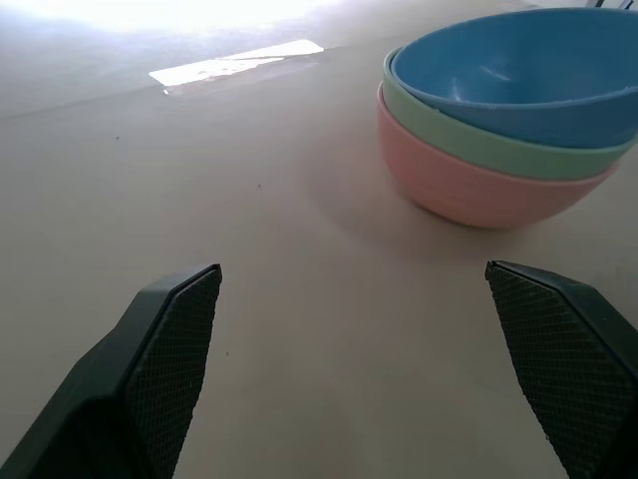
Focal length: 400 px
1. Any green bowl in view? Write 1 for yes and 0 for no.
1
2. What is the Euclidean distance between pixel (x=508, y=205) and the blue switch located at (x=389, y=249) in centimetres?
not in the image
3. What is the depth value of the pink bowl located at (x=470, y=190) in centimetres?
19.1 centimeters
